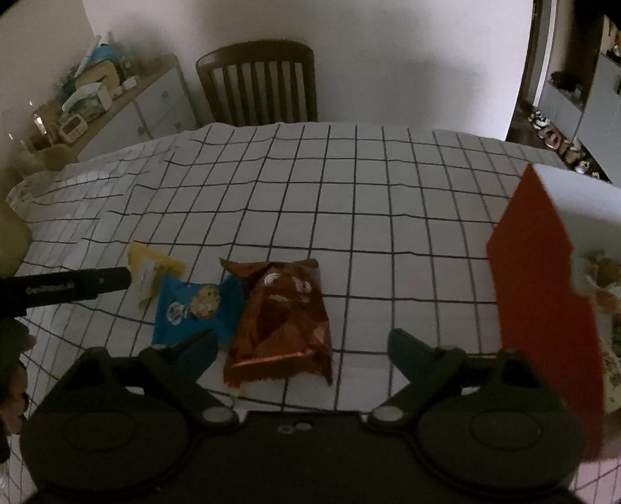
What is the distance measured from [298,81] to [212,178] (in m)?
0.658

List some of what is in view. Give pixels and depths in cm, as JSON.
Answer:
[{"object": "brown packet", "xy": [281, 322], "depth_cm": 18.2}, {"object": "yellow packet", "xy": [150, 273], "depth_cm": 24.4}, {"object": "blue cookie packet", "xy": [196, 310], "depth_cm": 20.7}, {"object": "red box", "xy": [540, 287], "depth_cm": 14.7}, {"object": "sideboard", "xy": [128, 108], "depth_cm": 62.7}, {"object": "wooden chair", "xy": [258, 83], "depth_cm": 86.1}]

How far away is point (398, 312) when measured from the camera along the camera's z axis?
0.223 m

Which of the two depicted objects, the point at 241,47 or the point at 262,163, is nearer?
the point at 262,163

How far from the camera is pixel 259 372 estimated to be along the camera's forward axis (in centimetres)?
17.0

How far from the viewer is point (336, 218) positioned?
28.6 cm

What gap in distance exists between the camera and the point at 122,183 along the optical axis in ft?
1.250

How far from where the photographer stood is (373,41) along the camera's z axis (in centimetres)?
70.8

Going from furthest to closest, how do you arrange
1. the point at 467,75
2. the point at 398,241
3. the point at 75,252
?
the point at 467,75 → the point at 75,252 → the point at 398,241

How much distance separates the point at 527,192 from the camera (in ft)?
0.537

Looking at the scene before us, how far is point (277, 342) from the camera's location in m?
0.175

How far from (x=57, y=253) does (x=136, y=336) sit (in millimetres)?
249

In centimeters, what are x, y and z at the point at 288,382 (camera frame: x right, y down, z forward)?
(-1.2, 8.8, 20.3)

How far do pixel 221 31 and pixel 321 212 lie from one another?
0.899 metres

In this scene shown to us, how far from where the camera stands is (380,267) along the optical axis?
0.815 feet

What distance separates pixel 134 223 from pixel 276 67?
2.529ft

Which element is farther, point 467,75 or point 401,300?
point 467,75

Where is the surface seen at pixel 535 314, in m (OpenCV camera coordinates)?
(0.159, 0.034, 0.149)
